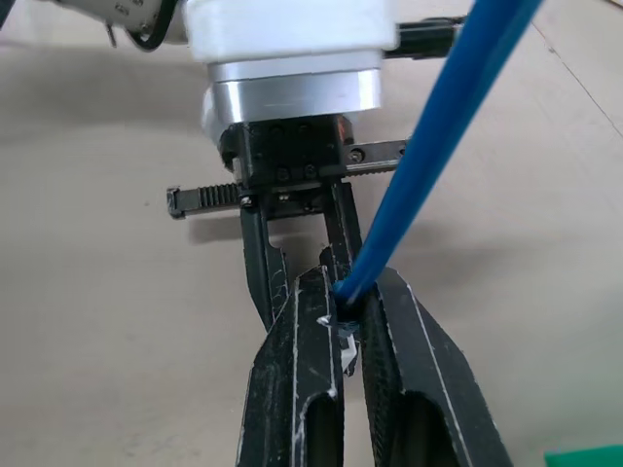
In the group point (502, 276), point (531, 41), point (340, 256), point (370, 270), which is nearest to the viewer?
point (370, 270)

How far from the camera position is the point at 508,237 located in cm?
18.8

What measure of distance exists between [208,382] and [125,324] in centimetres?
4.2

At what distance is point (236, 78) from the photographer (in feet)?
0.30

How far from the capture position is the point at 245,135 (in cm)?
12.9

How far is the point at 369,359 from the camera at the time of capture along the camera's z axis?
0.07 meters

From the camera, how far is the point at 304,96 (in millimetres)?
98

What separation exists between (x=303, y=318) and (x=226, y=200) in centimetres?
10.0

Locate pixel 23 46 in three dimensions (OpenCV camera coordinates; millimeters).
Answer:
(-172, -115, 231)

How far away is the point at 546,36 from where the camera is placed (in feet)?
0.93

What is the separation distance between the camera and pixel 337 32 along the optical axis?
9.0cm

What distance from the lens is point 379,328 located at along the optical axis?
0.07 meters

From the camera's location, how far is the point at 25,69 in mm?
221

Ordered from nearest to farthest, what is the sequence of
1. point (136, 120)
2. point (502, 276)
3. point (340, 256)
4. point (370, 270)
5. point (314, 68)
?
point (370, 270), point (314, 68), point (340, 256), point (502, 276), point (136, 120)

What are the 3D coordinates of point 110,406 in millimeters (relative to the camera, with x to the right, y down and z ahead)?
(-71, 63, 138)

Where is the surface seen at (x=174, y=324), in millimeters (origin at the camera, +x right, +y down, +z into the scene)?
(-53, 37, 155)

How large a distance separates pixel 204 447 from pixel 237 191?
97 mm

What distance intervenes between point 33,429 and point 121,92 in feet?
0.56

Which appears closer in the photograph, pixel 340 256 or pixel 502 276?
pixel 340 256

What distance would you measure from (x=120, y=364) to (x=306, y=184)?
3.87 inches

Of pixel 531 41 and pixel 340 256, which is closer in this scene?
pixel 340 256

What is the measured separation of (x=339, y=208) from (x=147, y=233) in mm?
89

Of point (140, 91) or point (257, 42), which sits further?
point (140, 91)
